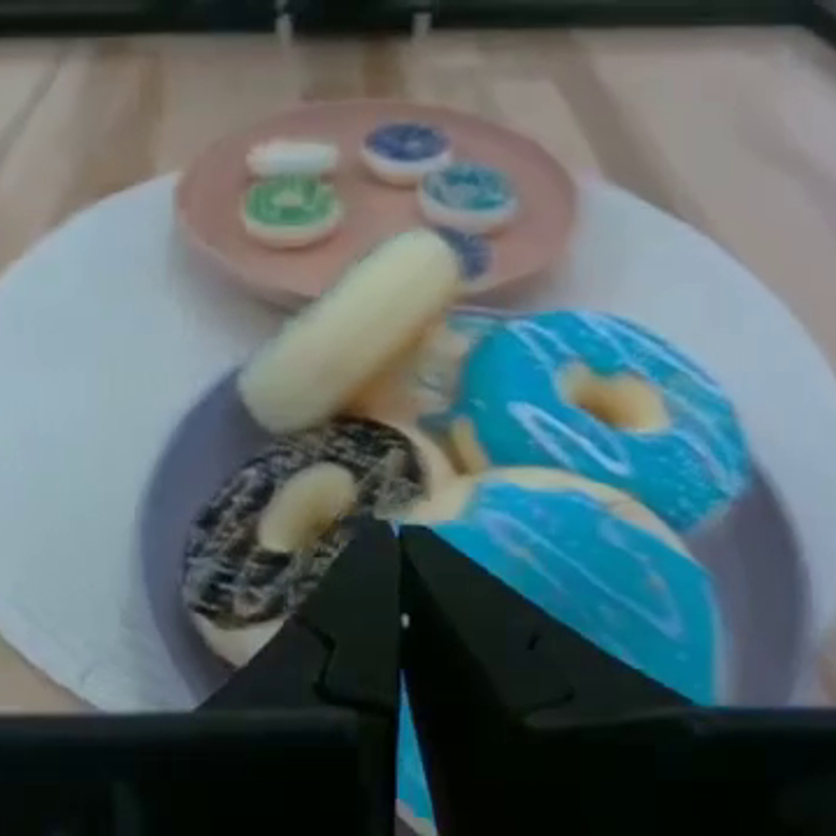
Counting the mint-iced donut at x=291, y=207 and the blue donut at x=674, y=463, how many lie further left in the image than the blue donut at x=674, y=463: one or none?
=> one
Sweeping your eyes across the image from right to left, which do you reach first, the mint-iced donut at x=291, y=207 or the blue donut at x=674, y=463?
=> the blue donut
